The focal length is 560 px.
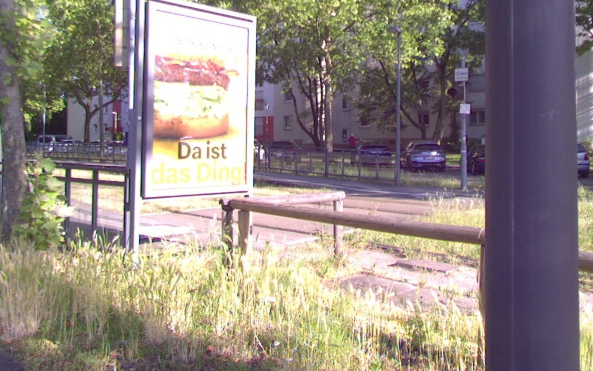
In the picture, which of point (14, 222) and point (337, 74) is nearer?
point (14, 222)

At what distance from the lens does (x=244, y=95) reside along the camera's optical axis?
20.3 feet

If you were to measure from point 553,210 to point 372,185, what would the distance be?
673cm

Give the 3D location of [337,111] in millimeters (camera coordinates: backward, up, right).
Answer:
(-51898, 6813, 3903)

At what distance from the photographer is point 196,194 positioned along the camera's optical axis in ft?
19.2

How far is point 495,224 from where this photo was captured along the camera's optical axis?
8571 mm

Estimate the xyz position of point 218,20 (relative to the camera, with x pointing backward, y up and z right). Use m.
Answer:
(-5.85, 1.71, -0.83)

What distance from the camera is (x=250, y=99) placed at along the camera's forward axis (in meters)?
6.24

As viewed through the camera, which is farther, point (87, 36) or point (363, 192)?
point (87, 36)

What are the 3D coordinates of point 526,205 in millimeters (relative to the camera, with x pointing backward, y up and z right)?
(-11000, -386, 4592)

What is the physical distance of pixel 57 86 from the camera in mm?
54327

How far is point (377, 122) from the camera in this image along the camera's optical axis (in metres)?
46.2

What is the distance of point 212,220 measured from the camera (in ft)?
32.4

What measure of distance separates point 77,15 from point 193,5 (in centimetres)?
2570

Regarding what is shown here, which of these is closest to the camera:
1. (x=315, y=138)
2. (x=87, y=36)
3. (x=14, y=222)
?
(x=14, y=222)

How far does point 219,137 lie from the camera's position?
19.6ft

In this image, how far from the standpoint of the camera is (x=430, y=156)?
1005 inches

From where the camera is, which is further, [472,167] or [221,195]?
[472,167]

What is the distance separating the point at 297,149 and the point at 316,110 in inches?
1026

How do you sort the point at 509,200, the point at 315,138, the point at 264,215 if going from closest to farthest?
the point at 264,215, the point at 509,200, the point at 315,138

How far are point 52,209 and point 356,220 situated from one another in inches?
213

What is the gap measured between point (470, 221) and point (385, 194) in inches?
220

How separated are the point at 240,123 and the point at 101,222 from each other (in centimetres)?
420
